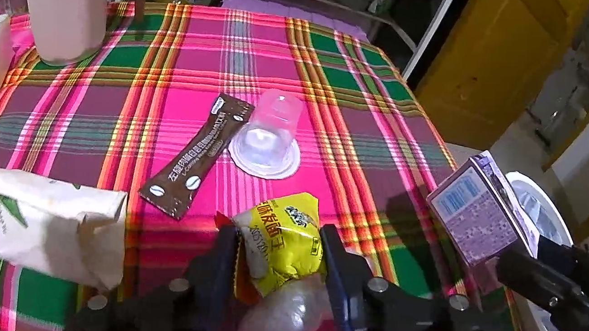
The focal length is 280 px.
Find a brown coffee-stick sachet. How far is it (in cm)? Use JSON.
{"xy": [197, 155], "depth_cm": 15.2}
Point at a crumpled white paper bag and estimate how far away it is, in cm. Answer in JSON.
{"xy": [48, 228], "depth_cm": 8.9}
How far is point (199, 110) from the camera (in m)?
0.19
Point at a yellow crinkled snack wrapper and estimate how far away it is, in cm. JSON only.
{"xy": [284, 241], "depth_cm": 10.6}
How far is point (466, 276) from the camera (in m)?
0.16
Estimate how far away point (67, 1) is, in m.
0.14
